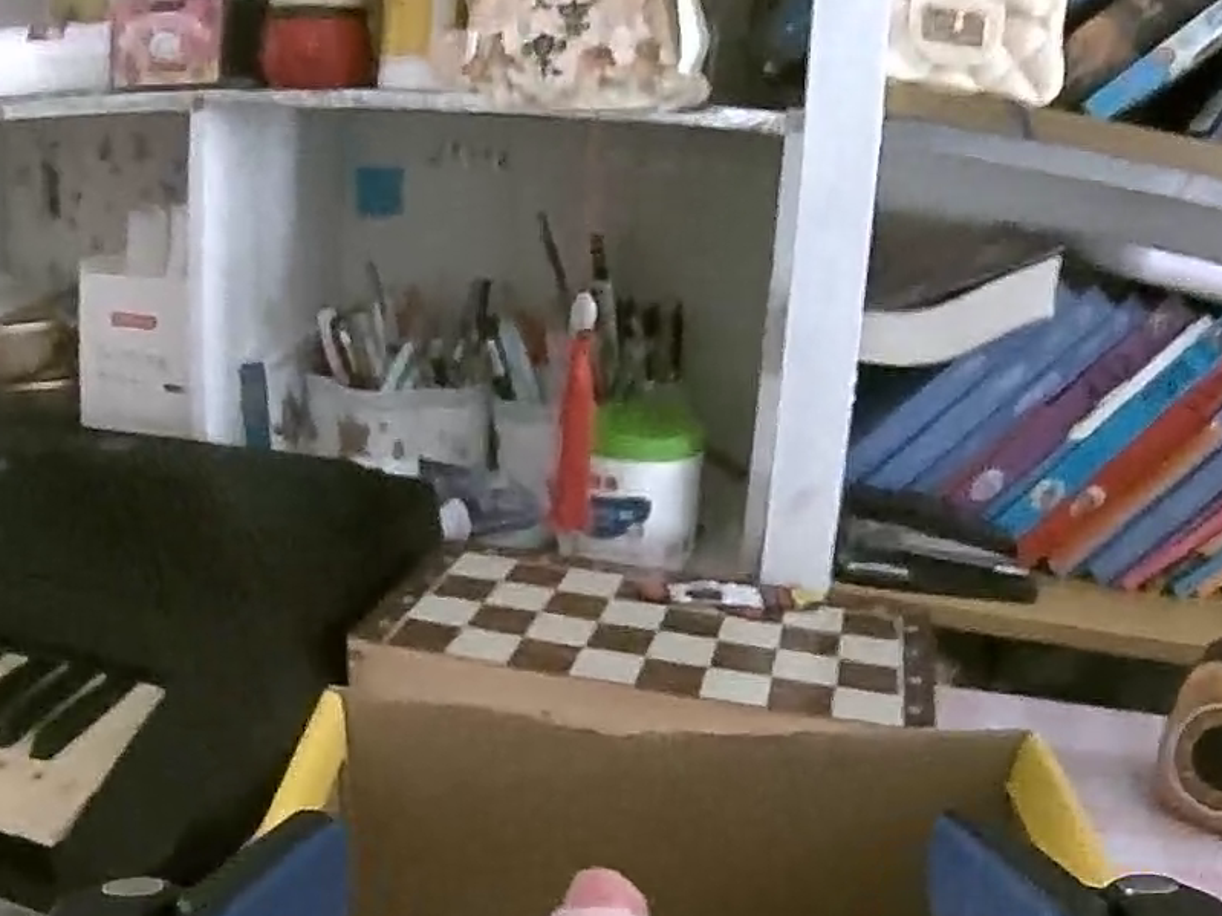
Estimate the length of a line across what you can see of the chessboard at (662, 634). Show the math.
Actual size ~ 27.3 cm
Opposite edges: (409, 592), (933, 681)
Size in the image = sqrt((933 - 409)**2 + (681 - 592)**2) = 532 px
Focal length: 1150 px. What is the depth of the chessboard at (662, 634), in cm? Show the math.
Depth = focal length * actual size / size in the image = 1150 * 27.3 / 532 = 59.0 cm
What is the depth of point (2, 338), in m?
0.83
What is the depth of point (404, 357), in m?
0.79
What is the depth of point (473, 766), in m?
0.36
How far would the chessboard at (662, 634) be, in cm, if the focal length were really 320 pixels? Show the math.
Depth = focal length * actual size / size in the image = 320 * 27.3 / 532 = 16.4 cm
